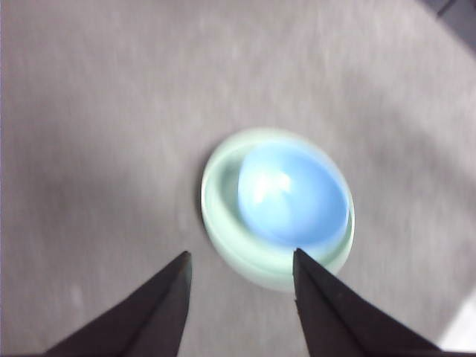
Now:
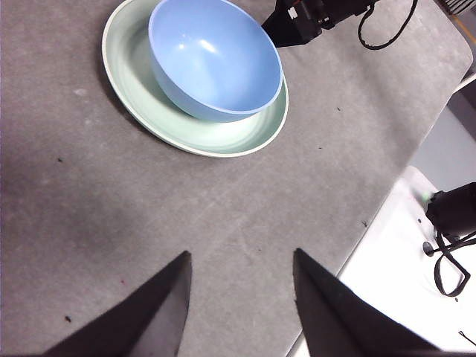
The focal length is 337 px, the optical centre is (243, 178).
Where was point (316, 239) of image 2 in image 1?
out of view
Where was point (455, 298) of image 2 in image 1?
out of view
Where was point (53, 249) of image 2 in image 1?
out of view
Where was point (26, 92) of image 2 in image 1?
[141, 222]
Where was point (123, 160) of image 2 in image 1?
[206, 280]
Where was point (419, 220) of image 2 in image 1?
out of view
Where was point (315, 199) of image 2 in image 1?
hidden
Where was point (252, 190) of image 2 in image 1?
hidden
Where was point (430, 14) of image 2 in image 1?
out of view
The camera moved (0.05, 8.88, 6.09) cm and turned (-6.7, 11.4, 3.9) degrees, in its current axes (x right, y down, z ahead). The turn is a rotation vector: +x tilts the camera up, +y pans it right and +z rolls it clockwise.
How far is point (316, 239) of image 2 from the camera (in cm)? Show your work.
Same point in image 1: out of view, so can't triangulate
Depth by eye ≈ 37.0 cm
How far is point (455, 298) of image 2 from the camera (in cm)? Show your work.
Same point in image 1: out of view, so can't triangulate
Depth by eye ≈ 43.7 cm
